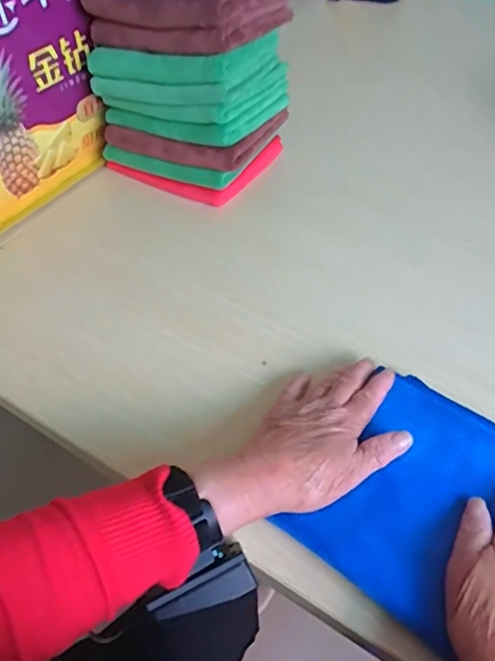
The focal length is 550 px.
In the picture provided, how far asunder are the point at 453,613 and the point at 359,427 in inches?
5.35

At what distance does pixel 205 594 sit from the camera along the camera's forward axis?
359 mm

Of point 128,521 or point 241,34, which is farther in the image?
point 241,34

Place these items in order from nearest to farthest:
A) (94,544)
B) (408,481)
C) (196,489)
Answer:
(94,544), (196,489), (408,481)

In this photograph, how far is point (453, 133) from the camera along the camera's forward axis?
74.6cm

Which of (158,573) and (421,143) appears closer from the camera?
(158,573)

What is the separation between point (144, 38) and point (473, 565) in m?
0.581

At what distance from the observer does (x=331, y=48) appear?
1.294 metres

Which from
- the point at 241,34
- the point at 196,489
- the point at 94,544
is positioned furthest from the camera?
the point at 241,34

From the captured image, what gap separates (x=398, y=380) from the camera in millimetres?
467

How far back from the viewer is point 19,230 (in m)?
0.662

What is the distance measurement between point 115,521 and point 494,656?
222 millimetres

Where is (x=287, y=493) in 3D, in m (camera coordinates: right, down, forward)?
(0.027, 0.108, 0.366)

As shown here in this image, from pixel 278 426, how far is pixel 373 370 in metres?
0.113

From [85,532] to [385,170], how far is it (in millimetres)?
570

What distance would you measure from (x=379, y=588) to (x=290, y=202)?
1.516ft

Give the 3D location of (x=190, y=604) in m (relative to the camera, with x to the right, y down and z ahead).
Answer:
(-0.037, 0.177, 0.356)

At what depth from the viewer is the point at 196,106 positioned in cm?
59.3

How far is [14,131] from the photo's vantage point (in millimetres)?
611

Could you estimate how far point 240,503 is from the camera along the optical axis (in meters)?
0.353

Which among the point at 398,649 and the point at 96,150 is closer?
the point at 398,649

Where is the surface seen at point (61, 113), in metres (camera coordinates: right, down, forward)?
(-0.226, -0.263, 0.661)

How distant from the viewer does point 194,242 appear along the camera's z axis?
0.628 meters
